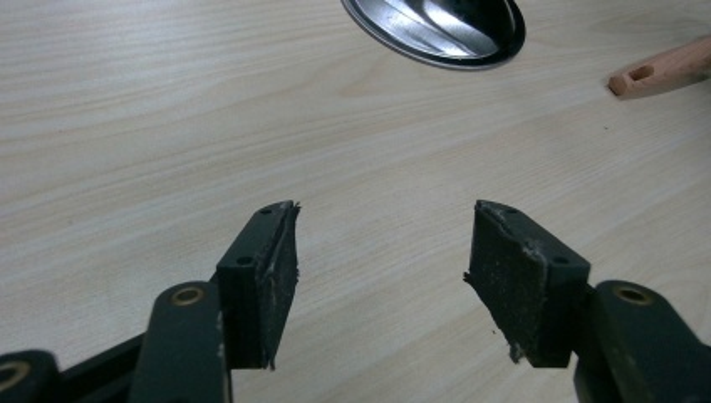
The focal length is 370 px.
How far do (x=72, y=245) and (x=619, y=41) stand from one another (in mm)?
419

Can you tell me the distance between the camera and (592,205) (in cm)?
21.5

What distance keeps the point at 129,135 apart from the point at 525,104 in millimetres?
237

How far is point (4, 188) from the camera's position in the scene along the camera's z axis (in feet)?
0.478

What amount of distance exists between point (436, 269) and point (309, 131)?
9.6 centimetres

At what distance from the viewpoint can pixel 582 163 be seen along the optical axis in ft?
0.756

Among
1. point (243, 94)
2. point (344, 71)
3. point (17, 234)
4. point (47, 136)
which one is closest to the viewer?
point (17, 234)

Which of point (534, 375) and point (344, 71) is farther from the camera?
point (344, 71)

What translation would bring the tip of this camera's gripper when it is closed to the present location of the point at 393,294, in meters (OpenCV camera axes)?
(0.007, 0.033, 0.047)

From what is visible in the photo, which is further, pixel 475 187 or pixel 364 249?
pixel 475 187

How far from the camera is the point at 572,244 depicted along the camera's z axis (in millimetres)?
197

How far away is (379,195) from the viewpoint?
0.184 m

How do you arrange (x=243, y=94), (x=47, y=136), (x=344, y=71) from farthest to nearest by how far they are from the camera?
1. (x=344, y=71)
2. (x=243, y=94)
3. (x=47, y=136)

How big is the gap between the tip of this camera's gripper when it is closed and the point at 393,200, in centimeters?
7.2

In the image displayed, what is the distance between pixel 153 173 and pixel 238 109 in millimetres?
54

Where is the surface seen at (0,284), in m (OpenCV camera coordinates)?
(-0.127, 0.030, 0.130)

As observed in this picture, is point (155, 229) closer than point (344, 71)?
Yes

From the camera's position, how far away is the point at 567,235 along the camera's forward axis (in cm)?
19.9

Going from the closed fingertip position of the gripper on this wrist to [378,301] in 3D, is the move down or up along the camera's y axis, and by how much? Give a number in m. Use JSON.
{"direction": "down", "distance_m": 0.036}

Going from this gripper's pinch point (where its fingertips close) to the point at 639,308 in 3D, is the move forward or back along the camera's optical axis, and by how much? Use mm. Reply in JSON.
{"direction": "back", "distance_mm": 52}

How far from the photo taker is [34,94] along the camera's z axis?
6.64 inches

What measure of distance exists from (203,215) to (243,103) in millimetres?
68

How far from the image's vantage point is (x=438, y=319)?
160mm

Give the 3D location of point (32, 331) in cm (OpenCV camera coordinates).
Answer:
(-11.2, 4.5, 12.5)

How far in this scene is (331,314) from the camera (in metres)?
0.150

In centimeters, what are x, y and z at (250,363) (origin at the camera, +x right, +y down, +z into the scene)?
(-2.2, 3.3, 7.4)

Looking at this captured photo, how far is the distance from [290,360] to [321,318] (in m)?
0.020
